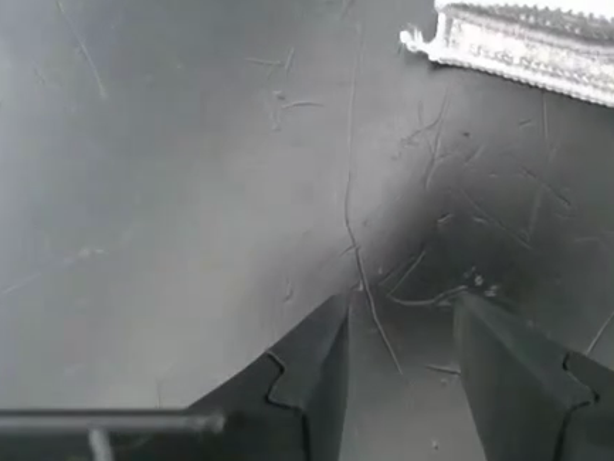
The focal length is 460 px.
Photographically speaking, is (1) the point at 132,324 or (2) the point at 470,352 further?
(1) the point at 132,324

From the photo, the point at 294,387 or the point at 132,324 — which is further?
the point at 132,324

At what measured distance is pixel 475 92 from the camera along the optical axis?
13.2 cm

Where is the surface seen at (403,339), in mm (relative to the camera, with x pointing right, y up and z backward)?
(30, -34, -140)

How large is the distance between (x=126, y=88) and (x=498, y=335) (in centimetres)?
14.2

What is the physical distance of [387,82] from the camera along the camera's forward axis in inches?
5.46

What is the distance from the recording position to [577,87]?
120 millimetres

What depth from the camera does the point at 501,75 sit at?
130mm

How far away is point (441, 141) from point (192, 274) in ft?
0.30

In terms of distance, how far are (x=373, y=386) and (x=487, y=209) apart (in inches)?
2.57

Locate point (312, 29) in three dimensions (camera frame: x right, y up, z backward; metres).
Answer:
(0.002, 0.063, -0.144)

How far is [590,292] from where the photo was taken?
4.92 inches

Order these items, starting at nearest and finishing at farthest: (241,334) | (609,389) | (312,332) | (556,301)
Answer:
(609,389), (312,332), (556,301), (241,334)

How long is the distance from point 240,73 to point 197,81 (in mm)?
15

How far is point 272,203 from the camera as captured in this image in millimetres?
149

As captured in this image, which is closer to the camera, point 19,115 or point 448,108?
point 448,108

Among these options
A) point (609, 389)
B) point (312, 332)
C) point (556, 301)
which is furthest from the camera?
point (556, 301)

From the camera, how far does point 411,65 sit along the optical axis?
0.448 feet

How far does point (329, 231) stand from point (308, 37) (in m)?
0.06

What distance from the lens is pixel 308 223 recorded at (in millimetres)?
147

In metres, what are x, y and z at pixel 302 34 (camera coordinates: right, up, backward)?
(-0.001, 0.061, -0.145)

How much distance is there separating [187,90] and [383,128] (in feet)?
0.22

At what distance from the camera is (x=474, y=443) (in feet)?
0.44
